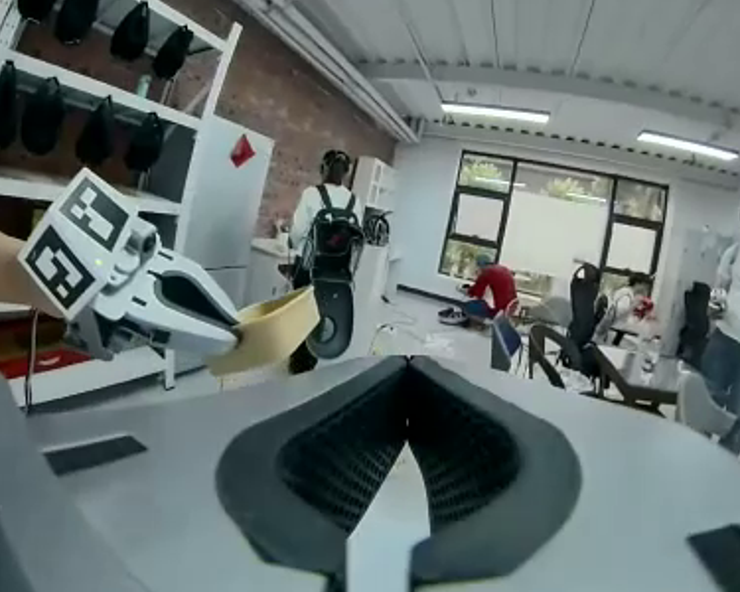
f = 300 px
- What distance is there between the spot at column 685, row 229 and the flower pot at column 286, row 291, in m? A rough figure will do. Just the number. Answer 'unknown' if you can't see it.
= unknown
